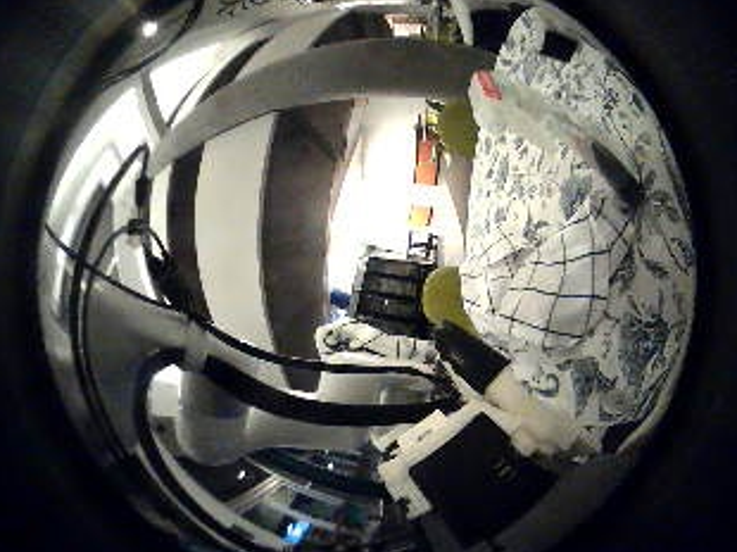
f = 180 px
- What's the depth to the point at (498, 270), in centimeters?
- About 30.2 centimeters.
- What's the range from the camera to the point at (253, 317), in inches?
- Estimated at 74.8 inches.
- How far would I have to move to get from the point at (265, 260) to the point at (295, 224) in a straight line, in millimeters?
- Around 642 millimeters.
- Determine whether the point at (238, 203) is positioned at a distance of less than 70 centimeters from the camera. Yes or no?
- No.
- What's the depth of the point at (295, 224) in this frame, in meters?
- I'd say 2.124 meters.
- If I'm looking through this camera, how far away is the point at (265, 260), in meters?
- It's 1.738 meters away.
